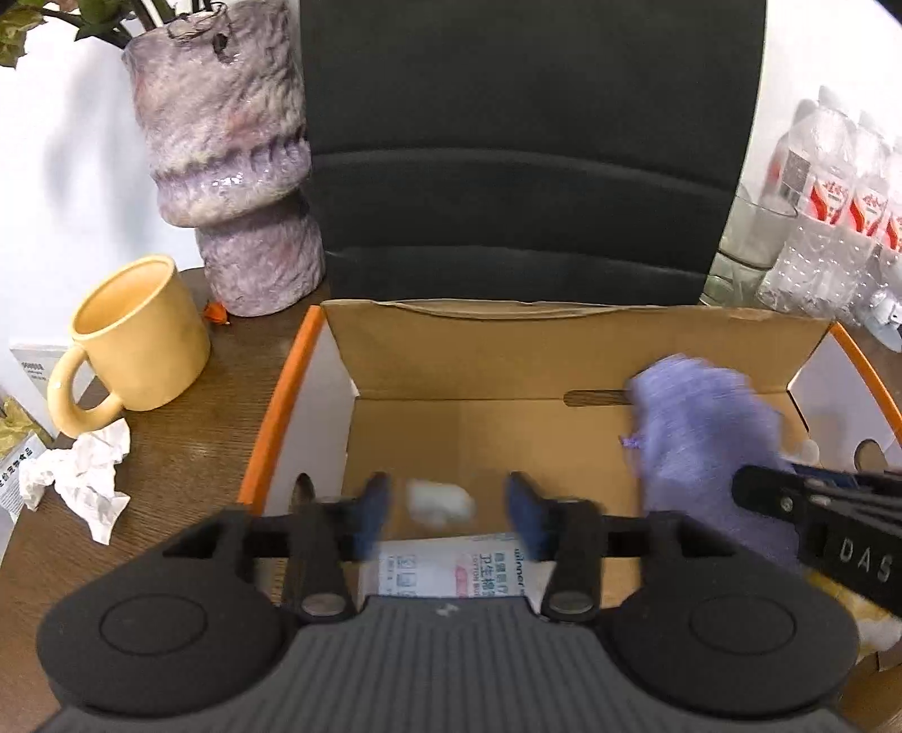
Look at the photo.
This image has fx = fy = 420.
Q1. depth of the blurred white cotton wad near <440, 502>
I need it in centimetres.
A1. 20.6 centimetres

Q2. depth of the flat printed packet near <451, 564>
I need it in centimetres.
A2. 13.8 centimetres

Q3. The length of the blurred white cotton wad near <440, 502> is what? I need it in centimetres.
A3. 3.5 centimetres

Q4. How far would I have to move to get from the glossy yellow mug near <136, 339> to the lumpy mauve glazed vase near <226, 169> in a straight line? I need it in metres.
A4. 0.122 metres

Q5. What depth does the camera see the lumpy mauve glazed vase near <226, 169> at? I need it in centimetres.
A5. 21.7 centimetres

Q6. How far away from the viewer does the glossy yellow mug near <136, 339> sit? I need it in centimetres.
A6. 21.3 centimetres

